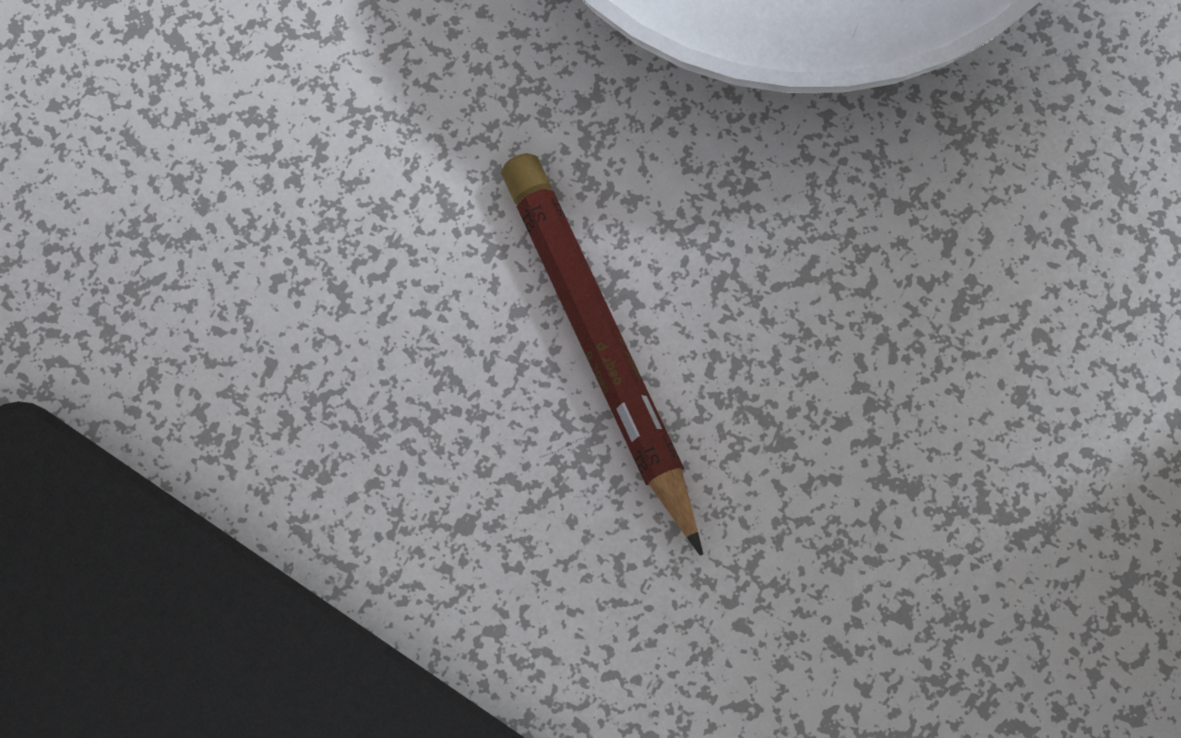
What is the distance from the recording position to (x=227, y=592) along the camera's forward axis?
371 mm

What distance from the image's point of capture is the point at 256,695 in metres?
0.36

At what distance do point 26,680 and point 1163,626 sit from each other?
20.6 cm

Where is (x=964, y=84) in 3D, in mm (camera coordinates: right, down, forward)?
(75, -57, 412)

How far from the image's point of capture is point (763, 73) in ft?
1.24

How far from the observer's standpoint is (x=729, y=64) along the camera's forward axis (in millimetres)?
380

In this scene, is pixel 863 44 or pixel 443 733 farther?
pixel 863 44

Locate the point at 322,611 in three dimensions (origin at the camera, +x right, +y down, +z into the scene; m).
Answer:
(-0.048, 0.043, 0.370)

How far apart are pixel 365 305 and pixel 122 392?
0.05 metres

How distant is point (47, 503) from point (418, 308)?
0.08 m

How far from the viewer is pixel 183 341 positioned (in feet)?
1.30

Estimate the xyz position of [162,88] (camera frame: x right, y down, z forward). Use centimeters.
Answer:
(-8.5, -5.6, 41.3)

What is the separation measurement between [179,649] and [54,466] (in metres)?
0.04

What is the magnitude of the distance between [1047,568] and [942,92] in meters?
0.10

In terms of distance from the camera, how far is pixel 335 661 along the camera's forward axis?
367 millimetres

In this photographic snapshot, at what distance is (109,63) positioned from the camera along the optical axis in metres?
0.41

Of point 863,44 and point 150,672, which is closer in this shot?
point 150,672

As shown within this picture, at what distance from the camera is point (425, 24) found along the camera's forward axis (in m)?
0.42

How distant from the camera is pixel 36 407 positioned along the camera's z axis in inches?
15.07

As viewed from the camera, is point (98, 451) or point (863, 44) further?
point (863, 44)

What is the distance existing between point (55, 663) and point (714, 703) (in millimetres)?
118
